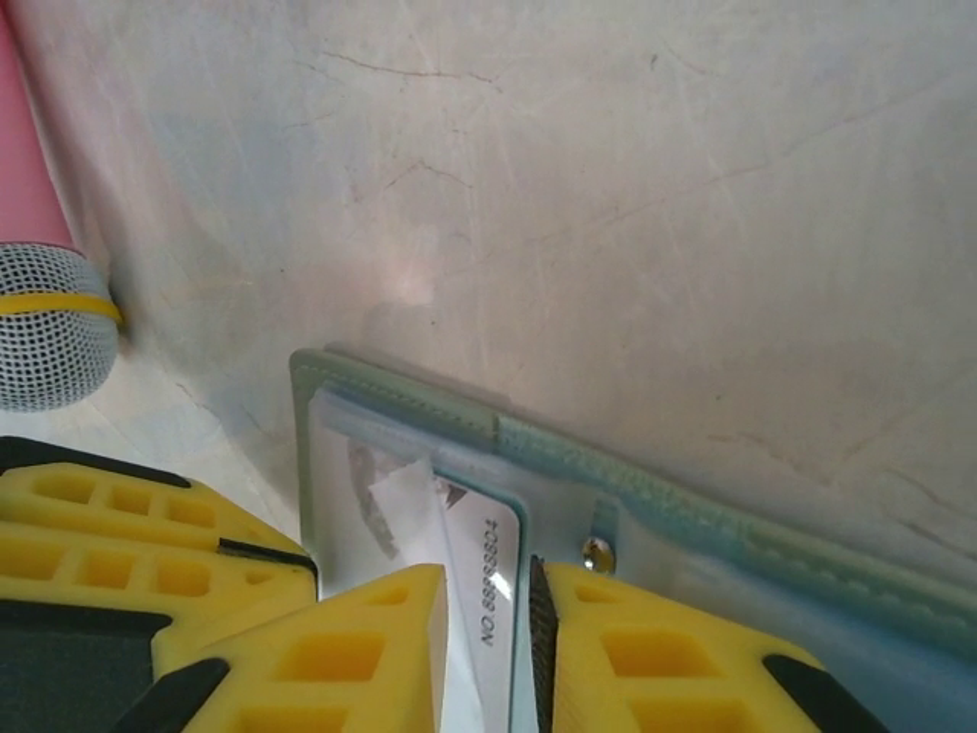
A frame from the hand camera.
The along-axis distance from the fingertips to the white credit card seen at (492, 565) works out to 1.1 cm.
